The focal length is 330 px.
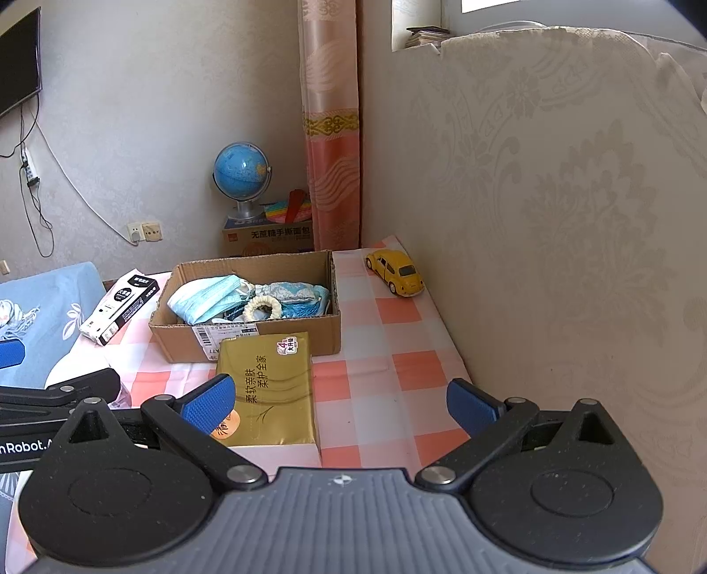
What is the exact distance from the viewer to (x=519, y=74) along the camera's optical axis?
0.195 m

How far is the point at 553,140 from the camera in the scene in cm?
18.3

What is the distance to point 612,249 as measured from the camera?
0.150 meters

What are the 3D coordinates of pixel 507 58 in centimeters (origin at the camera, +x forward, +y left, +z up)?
(20.0, -14.2, 21.3)

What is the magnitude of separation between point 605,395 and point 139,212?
156.7 cm

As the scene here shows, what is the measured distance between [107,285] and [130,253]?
25.9 centimetres

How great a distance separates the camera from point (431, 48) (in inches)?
12.47

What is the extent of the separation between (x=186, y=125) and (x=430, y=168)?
3.534 feet

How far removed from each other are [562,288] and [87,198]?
5.454 ft

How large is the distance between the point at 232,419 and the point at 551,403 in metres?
0.266

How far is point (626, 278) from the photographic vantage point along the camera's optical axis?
0.140m

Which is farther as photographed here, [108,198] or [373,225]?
[108,198]

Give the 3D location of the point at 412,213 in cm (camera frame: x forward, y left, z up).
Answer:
(53.1, -11.5, 15.1)

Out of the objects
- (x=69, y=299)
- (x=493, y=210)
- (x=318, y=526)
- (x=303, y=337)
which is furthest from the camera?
(x=69, y=299)

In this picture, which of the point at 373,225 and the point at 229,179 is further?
the point at 229,179

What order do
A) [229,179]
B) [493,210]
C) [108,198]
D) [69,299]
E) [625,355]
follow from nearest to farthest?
[625,355] < [493,210] < [69,299] < [229,179] < [108,198]

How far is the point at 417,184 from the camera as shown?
0.488 m

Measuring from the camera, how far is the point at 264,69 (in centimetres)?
96.3

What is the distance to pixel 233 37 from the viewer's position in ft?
2.796

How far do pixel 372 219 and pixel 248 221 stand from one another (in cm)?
51.8

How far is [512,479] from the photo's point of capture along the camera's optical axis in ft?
0.162

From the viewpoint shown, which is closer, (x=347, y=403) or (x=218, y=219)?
(x=347, y=403)

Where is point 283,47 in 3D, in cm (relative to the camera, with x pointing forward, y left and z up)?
(91.6, 22.2, 93.3)
